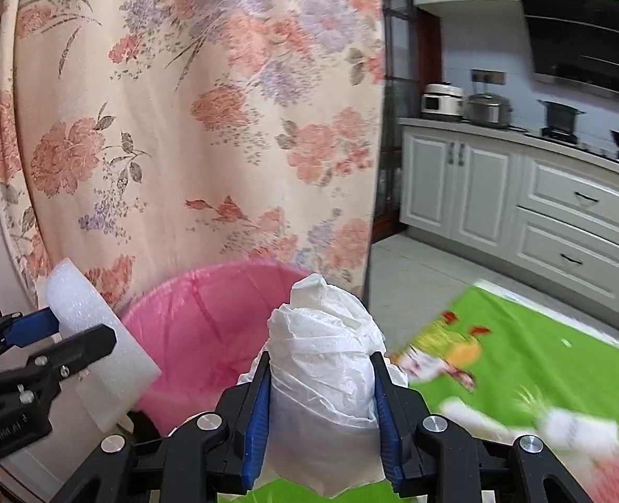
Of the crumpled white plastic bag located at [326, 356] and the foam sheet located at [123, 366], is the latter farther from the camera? yes
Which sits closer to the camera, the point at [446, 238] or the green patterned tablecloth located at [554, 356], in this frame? The green patterned tablecloth located at [554, 356], by the look of it.
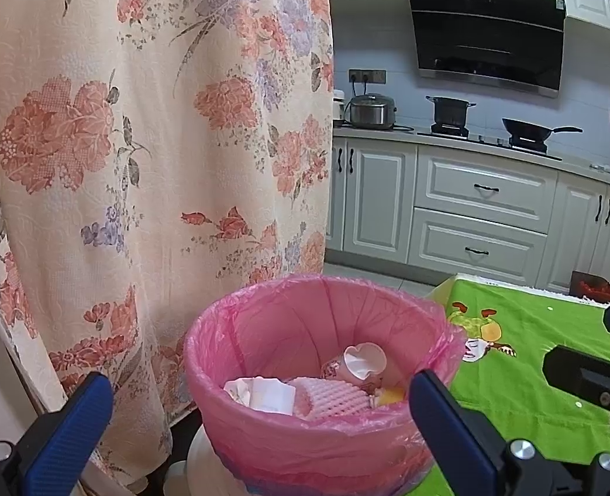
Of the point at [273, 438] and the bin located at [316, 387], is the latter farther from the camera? yes
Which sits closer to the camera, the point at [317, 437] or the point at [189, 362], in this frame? The point at [317, 437], by the look of it.
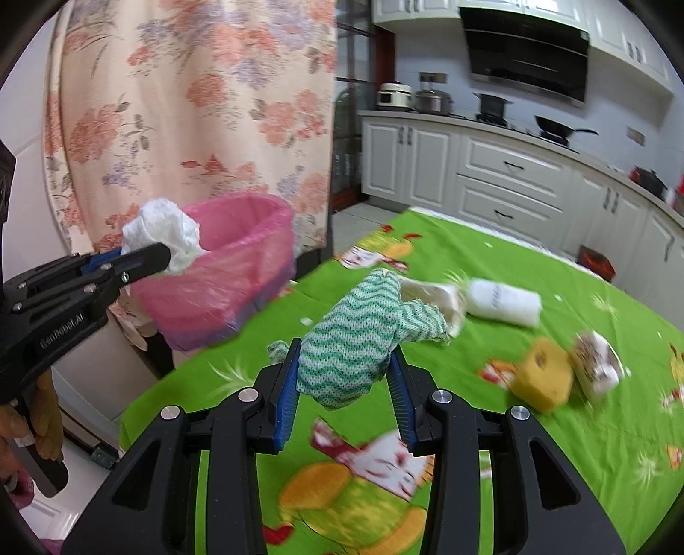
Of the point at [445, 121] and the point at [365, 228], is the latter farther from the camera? yes
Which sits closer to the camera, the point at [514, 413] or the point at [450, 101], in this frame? The point at [514, 413], by the look of it.
